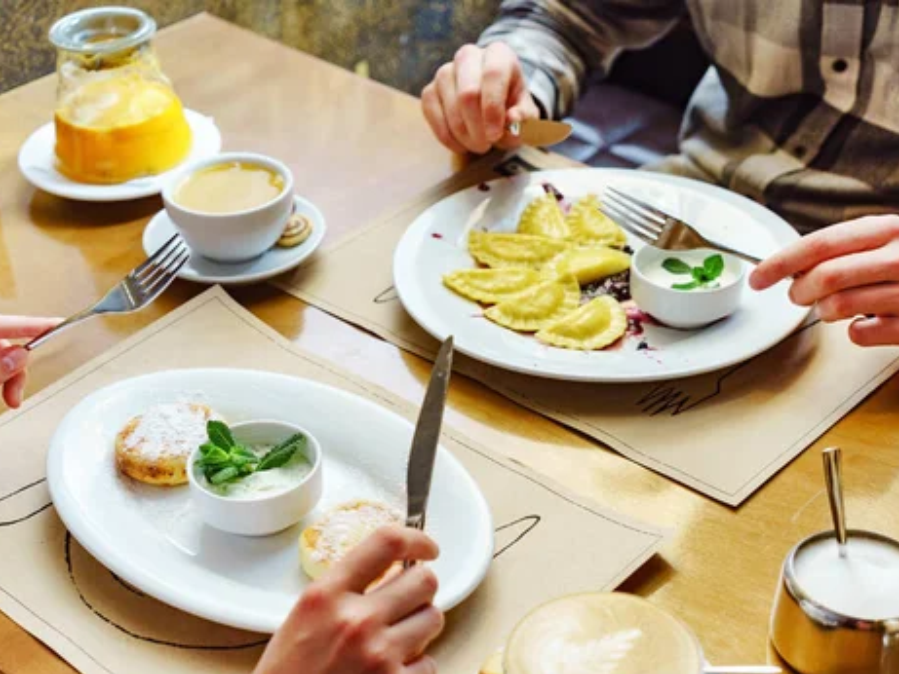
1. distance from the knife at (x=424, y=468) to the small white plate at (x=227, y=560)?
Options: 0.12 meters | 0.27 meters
0.12 meters
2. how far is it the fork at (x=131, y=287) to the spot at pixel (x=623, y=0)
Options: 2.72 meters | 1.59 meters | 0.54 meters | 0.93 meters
0.54 meters
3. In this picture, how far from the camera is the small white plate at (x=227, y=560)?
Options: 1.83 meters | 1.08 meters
1.08 meters
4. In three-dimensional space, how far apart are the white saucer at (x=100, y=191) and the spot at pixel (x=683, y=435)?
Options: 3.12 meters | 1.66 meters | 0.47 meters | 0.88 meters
0.47 meters
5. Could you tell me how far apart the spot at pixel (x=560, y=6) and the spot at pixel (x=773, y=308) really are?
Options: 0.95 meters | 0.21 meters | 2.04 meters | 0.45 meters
0.45 meters
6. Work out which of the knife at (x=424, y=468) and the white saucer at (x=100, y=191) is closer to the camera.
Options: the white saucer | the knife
the knife
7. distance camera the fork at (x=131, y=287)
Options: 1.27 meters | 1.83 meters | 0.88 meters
1.27 meters
